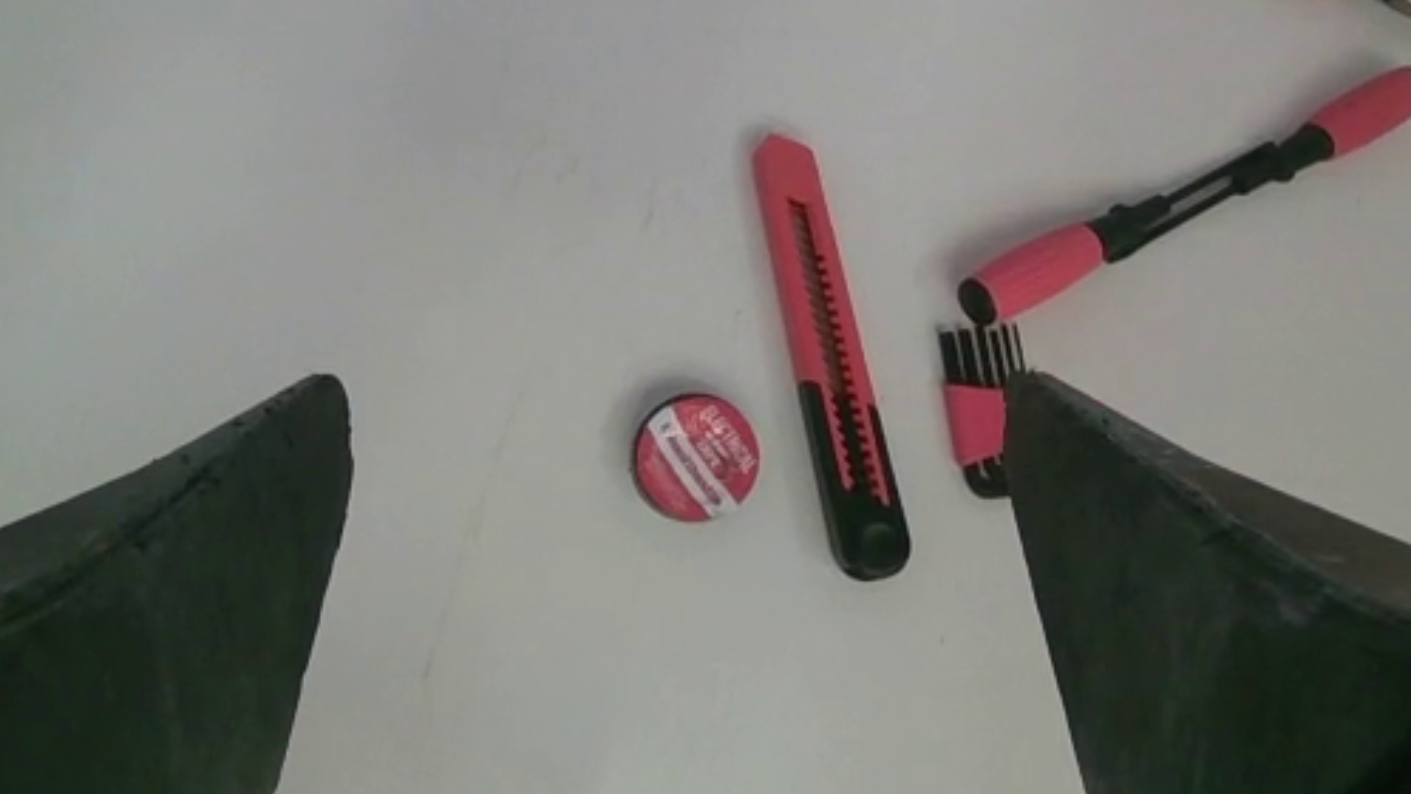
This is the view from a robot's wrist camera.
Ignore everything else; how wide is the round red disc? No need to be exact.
Edge to edge, the round red disc spans 4 cm.
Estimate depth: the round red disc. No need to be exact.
In camera coordinates, the round red disc has a depth of 37 cm.
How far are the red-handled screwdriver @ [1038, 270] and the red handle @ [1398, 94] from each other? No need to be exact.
The direct distance between the red-handled screwdriver @ [1038, 270] and the red handle @ [1398, 94] works out to 18 cm.
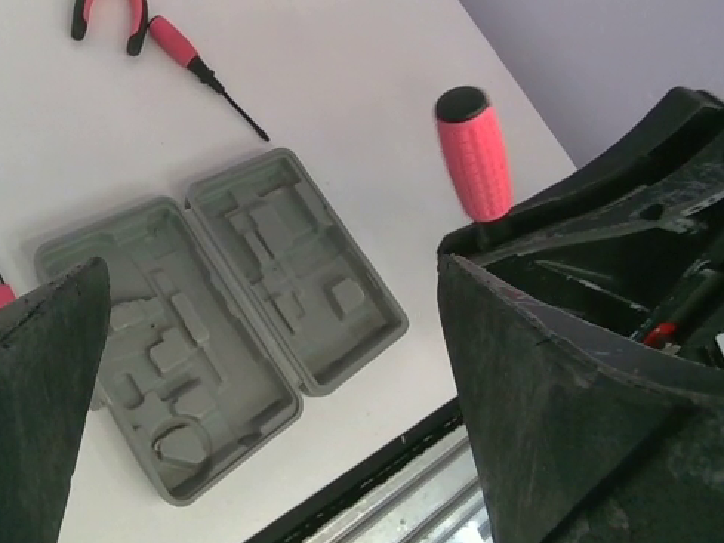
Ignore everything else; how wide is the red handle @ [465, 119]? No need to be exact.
Edge to edge, the red handle @ [465, 119] spans 2 cm.
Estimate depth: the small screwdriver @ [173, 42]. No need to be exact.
In camera coordinates, the small screwdriver @ [173, 42] has a depth of 56 cm.
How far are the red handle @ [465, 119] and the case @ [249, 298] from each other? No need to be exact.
The direct distance between the red handle @ [465, 119] and the case @ [249, 298] works out to 29 cm.
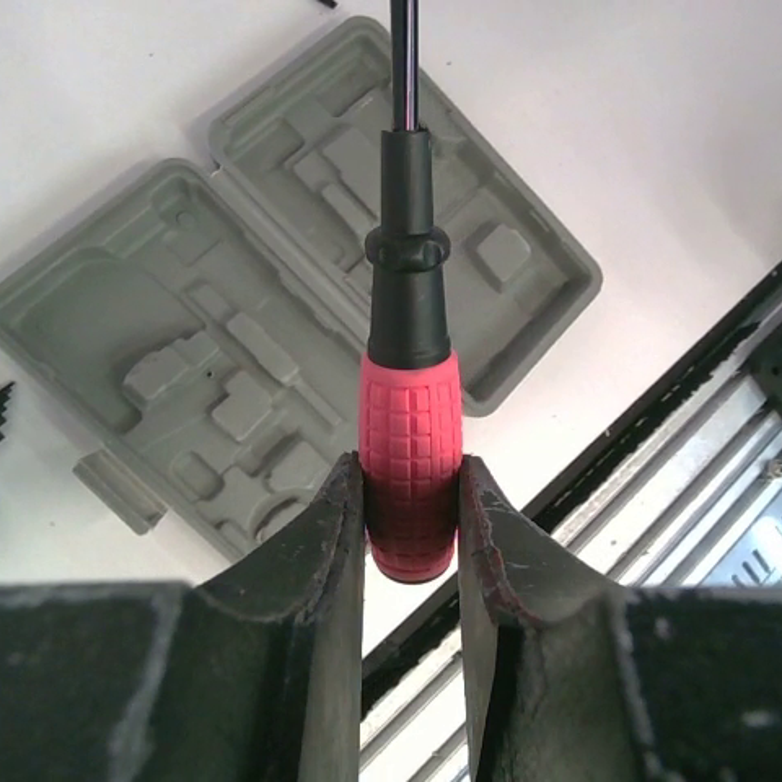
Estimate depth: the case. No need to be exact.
In camera coordinates, the case has a depth of 31 cm.
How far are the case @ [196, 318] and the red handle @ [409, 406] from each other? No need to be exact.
The direct distance between the case @ [196, 318] and the red handle @ [409, 406] works out to 22 cm.
